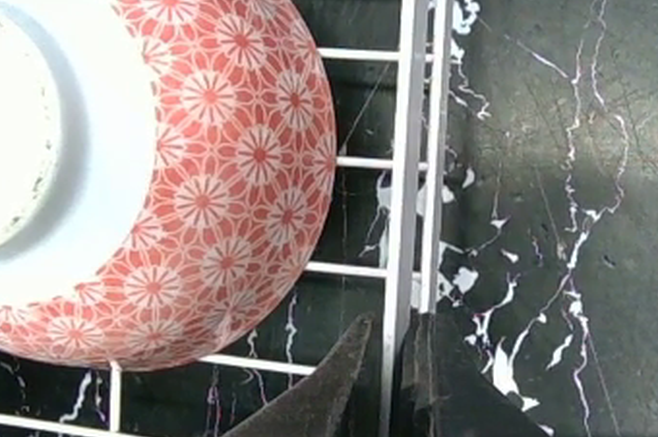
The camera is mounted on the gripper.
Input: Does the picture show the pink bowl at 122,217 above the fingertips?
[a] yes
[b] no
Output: a
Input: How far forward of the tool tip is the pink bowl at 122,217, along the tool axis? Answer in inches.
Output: 0.6 inches.
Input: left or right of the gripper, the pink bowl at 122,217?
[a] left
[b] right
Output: a
